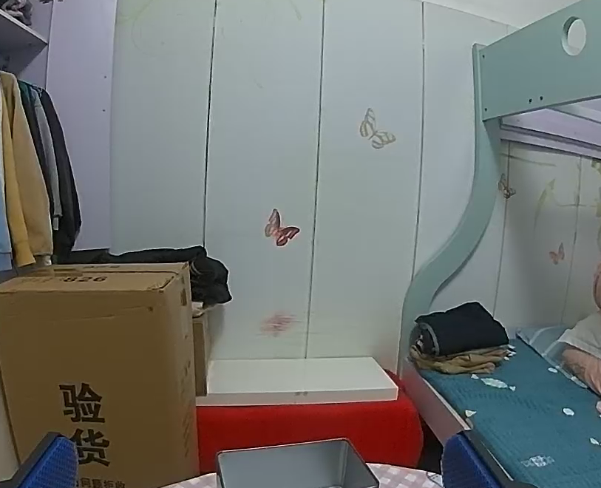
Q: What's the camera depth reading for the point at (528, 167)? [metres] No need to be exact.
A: Approximately 1.8 metres.
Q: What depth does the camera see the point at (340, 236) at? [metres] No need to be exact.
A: Approximately 1.7 metres.
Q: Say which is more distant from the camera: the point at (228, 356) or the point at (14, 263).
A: The point at (228, 356).
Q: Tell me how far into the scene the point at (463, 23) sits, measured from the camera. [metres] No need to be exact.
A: Approximately 1.7 metres.
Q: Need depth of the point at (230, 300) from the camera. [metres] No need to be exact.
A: Approximately 1.6 metres.
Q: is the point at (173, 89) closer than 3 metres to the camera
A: Yep.
